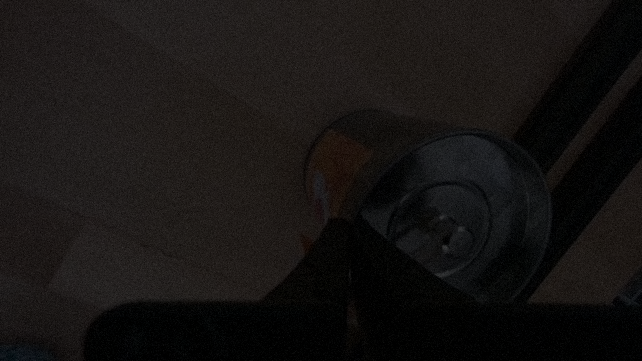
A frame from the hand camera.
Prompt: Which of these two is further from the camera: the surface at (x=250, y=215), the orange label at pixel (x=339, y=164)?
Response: surface at (x=250, y=215)

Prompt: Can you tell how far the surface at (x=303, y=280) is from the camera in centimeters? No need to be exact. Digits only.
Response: 7

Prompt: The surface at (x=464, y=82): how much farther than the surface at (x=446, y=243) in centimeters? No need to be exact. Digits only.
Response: 6

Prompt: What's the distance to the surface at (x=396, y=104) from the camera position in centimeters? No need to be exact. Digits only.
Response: 18

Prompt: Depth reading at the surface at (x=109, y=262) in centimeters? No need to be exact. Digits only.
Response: 17

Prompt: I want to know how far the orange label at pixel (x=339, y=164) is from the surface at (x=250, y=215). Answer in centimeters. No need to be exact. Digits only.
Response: 7

